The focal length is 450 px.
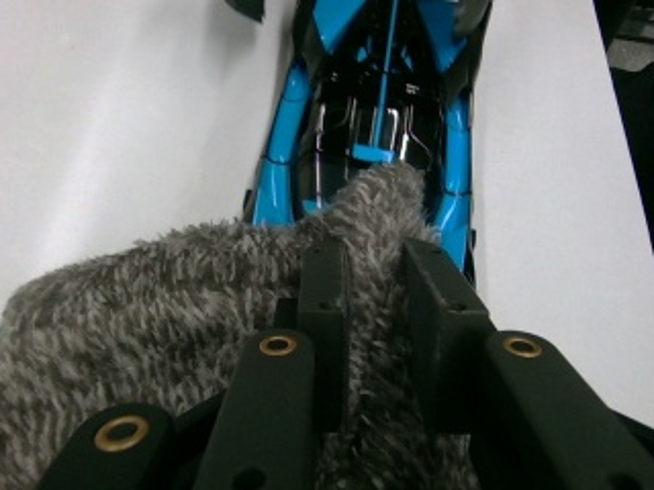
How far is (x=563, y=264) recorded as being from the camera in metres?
0.15

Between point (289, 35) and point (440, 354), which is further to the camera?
point (289, 35)

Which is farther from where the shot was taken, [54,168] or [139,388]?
[54,168]

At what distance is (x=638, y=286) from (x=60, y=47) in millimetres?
231

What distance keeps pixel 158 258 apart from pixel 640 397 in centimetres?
14.7

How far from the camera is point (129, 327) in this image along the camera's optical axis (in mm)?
92

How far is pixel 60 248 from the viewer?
0.464ft

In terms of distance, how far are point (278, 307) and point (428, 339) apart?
0.03 m

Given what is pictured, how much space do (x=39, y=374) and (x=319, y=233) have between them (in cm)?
6.3

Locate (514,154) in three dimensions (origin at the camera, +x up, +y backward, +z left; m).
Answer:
(0.035, -0.168, -0.071)

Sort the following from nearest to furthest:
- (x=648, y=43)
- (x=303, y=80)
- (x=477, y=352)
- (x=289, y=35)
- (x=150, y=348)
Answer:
(x=477, y=352) < (x=150, y=348) < (x=303, y=80) < (x=289, y=35) < (x=648, y=43)

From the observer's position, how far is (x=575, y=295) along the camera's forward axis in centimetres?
14.7

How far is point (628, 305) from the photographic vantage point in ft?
0.48

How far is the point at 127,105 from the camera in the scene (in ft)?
0.54

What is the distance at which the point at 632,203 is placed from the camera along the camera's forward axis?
0.16 metres

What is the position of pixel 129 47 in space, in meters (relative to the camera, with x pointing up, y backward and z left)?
(0.077, -0.174, 0.077)

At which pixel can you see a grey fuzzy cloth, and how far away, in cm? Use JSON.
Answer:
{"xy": [156, 305], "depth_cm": 9.5}

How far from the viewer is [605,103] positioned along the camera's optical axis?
18.1 centimetres
